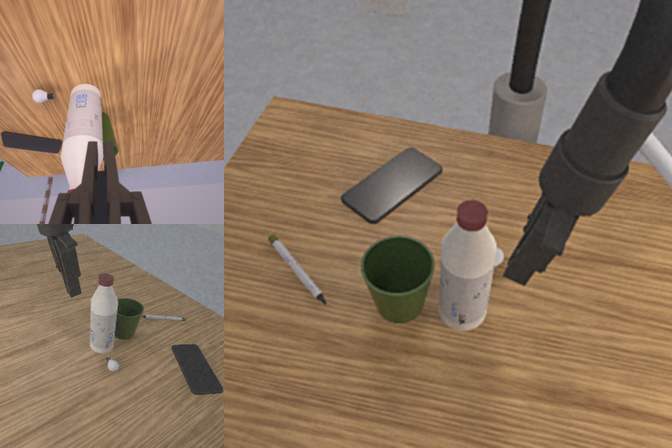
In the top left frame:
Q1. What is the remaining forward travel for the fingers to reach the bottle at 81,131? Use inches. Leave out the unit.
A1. 1.8

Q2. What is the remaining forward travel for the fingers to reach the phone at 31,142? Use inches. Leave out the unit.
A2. 6.8

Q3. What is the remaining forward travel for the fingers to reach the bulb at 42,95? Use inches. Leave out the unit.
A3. 5.1

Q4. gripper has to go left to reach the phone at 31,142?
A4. Yes

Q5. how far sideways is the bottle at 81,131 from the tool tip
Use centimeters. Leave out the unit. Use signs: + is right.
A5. -2.6

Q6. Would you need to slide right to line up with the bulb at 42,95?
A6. No

